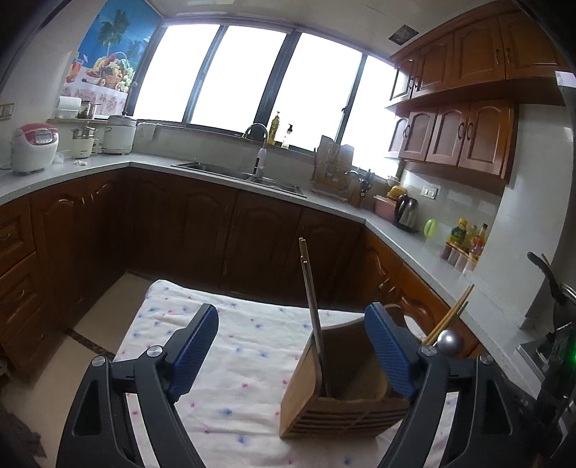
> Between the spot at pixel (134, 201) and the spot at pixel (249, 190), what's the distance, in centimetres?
66.8 cm.
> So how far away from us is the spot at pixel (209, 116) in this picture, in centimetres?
150.0 cm.
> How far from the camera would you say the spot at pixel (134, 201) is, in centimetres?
104.4 cm.
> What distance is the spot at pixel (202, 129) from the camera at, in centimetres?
146.9 cm.
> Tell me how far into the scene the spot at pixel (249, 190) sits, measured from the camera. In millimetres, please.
1016 mm.
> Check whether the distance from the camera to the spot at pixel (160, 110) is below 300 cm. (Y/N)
Y.
